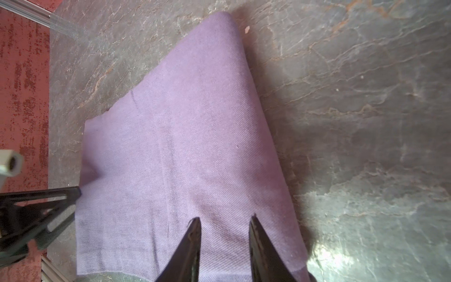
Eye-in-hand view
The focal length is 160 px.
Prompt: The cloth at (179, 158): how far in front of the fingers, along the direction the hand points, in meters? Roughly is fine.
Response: 0.08

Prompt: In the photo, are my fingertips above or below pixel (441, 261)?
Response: above

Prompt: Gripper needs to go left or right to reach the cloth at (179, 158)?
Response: left

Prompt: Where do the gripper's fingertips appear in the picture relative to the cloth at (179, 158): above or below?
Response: below

